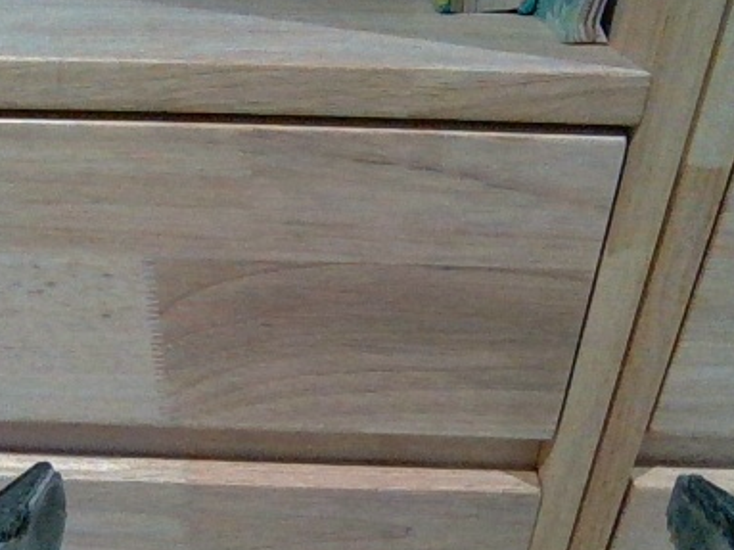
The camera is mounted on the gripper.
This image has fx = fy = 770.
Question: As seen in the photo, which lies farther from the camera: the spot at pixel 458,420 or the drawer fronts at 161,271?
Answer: spot at pixel 458,420

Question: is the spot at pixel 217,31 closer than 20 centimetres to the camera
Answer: No.

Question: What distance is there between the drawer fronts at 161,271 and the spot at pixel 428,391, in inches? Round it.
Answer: 5

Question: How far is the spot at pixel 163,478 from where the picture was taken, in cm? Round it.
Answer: 34

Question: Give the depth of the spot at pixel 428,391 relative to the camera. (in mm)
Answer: 328

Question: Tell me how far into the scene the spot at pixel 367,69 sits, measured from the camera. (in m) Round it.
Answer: 0.26

